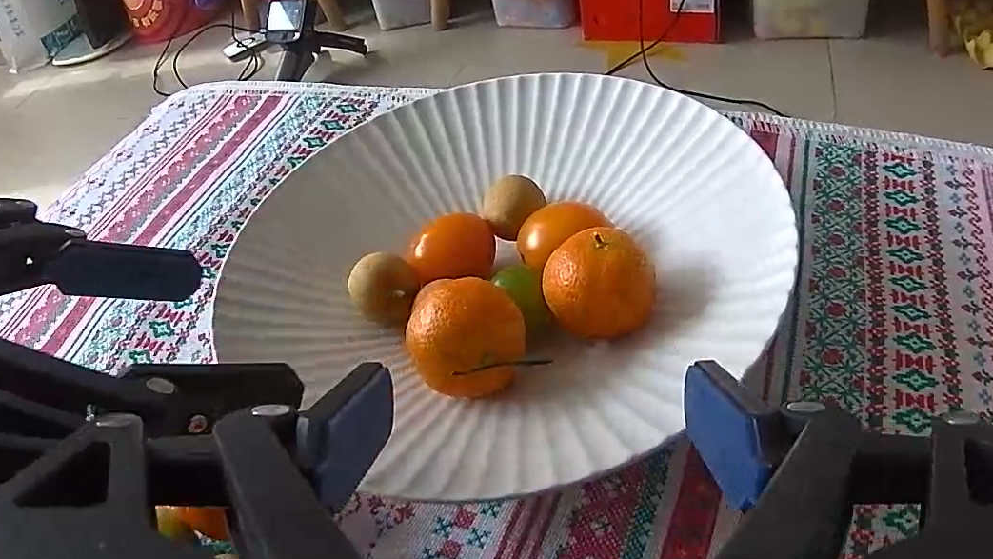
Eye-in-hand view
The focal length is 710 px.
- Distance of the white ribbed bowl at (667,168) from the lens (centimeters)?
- 27.9 cm
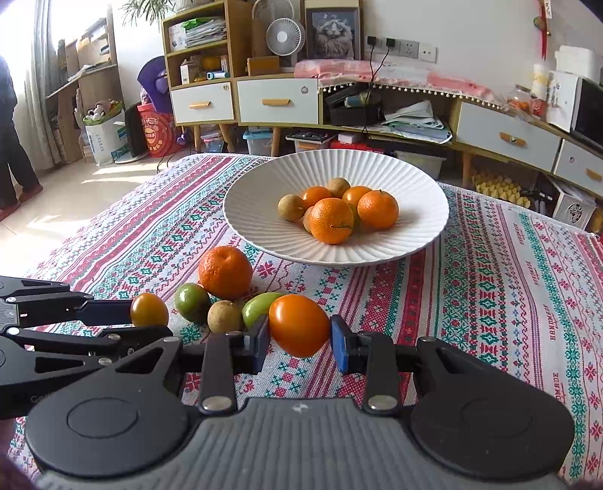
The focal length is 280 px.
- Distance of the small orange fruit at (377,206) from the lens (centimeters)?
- 22.9 cm
